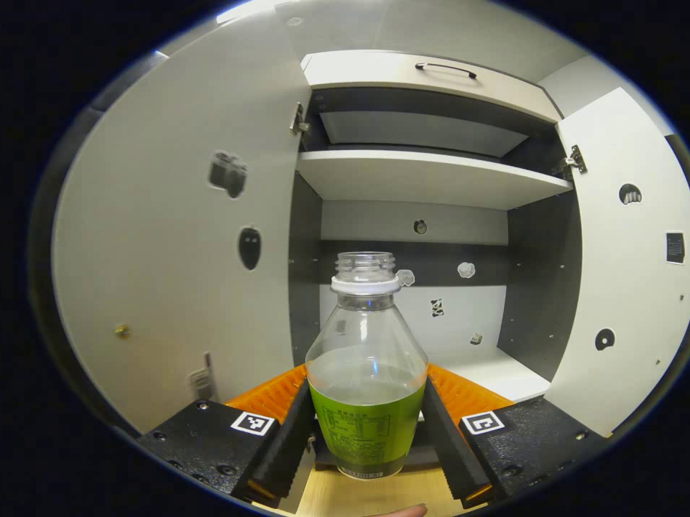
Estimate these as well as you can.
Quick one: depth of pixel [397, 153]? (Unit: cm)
30.8 cm
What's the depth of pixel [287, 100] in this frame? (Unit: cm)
22.6 cm
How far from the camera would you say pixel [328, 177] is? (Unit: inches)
15.9 in
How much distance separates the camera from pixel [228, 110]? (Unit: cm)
12.9 cm
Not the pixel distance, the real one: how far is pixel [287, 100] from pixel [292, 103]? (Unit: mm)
19 mm
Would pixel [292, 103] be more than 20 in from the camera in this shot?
no
